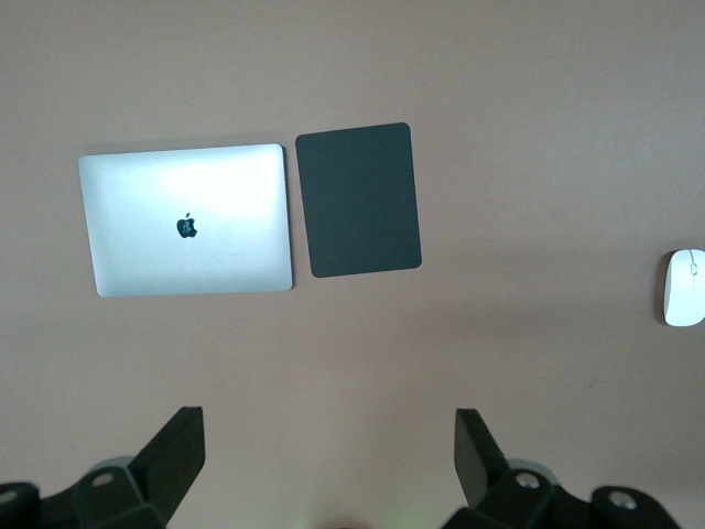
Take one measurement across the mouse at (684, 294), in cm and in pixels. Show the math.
Physical span: about 11.4 cm
Edges: (684, 249), (684, 326)
Apparent span = 326 - 249 = 77 px
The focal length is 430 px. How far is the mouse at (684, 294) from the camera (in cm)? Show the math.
Depth = focal length * physical span / apparent span = 430 * 11.4 / 77 = 63.7 cm
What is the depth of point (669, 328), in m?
0.634
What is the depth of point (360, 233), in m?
0.627
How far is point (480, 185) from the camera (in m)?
0.610
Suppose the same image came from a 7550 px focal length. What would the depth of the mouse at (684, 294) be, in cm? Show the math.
Depth = focal length * physical span / apparent span = 7550 * 11.4 / 77 = 1117.8 cm
